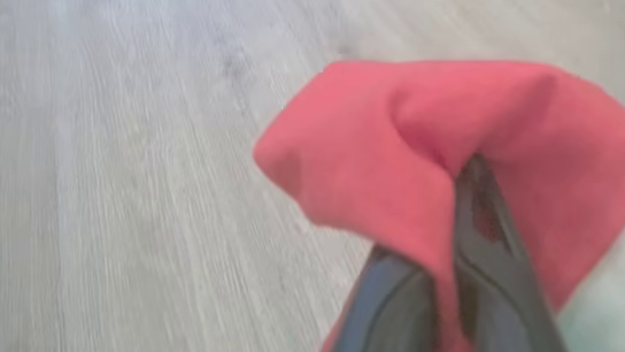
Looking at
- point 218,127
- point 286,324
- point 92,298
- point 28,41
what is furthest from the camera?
point 28,41

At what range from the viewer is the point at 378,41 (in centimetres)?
88.1

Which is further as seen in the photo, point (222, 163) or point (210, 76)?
point (210, 76)

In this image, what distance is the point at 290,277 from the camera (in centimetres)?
67.6

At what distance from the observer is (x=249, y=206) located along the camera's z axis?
753mm

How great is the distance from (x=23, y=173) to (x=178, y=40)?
0.298 metres

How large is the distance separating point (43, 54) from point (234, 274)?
0.615 m

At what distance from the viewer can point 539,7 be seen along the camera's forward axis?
0.828 metres

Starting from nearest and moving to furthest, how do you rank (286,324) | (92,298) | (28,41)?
(286,324), (92,298), (28,41)

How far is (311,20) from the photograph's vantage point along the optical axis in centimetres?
95.7

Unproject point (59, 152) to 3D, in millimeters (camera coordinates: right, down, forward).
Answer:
(-348, -39, 906)

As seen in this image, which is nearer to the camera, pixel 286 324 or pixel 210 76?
pixel 286 324

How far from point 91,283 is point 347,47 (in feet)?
1.517

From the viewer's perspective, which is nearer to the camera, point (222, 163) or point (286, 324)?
point (286, 324)

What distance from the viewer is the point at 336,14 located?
953 millimetres

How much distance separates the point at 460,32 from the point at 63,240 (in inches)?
23.71

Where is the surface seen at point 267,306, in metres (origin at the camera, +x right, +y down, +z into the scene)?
(-0.045, 0.140, 0.664)

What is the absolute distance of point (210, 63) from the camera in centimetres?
95.0

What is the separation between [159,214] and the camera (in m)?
0.785

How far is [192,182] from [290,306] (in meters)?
0.239

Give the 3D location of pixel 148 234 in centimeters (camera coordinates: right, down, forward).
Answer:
(-19.2, 6.7, 77.1)

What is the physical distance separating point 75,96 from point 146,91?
0.382ft

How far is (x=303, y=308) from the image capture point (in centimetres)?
64.9
